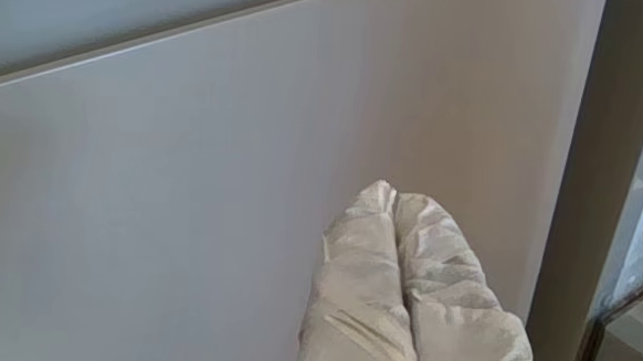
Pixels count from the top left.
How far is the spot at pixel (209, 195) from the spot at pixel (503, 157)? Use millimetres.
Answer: 169 millimeters
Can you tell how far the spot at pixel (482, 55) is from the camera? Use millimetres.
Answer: 322 millimeters
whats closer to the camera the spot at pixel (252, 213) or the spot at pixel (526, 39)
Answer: the spot at pixel (252, 213)
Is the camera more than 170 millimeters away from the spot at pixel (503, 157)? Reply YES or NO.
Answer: YES
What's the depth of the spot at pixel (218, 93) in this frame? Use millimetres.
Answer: 251 millimeters
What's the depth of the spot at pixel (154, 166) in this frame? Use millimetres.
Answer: 249 millimeters
